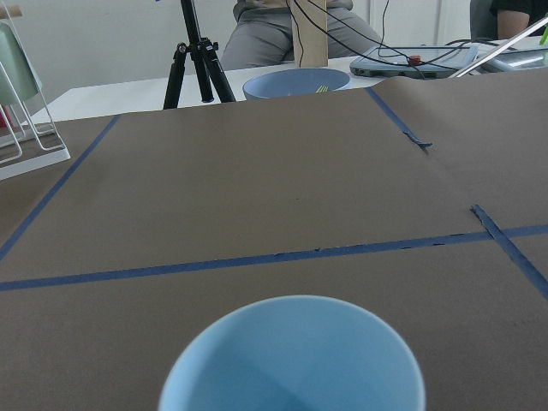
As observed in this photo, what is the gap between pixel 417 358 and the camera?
0.715ft

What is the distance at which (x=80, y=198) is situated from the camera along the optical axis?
41.3cm

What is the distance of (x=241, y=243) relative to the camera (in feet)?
1.054

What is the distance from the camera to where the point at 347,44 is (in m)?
1.347

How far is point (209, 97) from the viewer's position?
0.697 meters

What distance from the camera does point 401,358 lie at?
15.8 centimetres

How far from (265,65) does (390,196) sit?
113.3 centimetres

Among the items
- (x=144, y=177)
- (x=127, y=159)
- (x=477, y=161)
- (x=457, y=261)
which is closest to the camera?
(x=457, y=261)

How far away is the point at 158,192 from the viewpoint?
407 millimetres

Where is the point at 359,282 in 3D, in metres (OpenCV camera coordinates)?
(0.058, 0.051, 0.271)

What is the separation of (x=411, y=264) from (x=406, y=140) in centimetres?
21.5

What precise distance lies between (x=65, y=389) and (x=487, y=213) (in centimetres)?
32.3

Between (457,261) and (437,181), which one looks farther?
(437,181)

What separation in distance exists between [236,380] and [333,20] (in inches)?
57.91

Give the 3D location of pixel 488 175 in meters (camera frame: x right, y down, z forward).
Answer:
(0.200, -0.030, 0.372)

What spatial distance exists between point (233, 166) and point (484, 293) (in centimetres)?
27.9

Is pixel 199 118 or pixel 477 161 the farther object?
pixel 199 118

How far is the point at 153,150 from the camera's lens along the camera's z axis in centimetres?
50.2

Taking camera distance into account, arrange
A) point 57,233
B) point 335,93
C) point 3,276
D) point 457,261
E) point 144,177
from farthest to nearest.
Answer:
point 335,93 > point 144,177 > point 57,233 > point 3,276 > point 457,261

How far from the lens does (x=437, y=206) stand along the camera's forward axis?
338mm

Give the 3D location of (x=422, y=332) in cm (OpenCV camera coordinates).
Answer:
(8.6, 7.3, 23.2)

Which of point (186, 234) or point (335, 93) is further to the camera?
point (335, 93)

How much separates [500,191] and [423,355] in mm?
198
